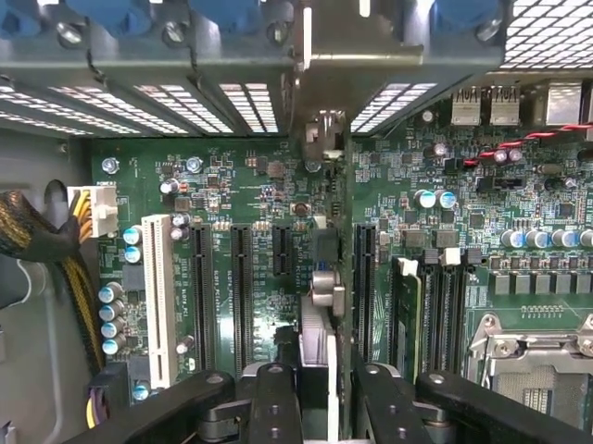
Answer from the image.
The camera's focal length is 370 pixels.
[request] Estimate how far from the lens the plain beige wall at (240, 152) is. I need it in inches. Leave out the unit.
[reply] can't see any plain beige wall
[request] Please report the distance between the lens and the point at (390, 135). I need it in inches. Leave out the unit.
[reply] 7.1
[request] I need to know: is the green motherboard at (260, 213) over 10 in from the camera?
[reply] no
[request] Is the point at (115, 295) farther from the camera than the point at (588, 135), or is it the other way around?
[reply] point at (115, 295)
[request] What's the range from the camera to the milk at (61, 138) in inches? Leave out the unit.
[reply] not in the image
